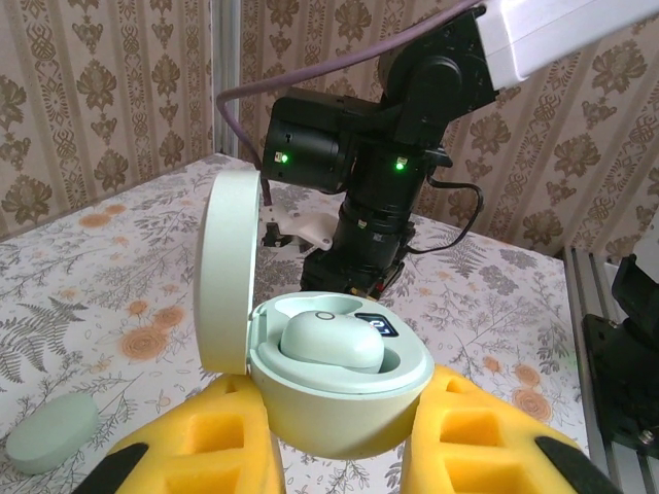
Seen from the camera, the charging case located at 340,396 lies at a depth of 68 mm.
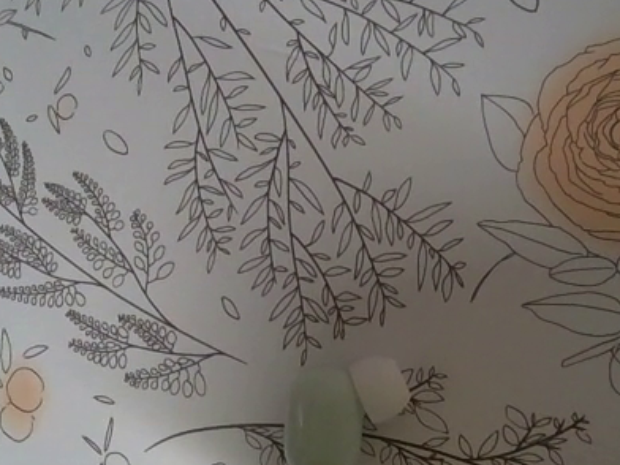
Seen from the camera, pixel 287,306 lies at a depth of 128 mm.
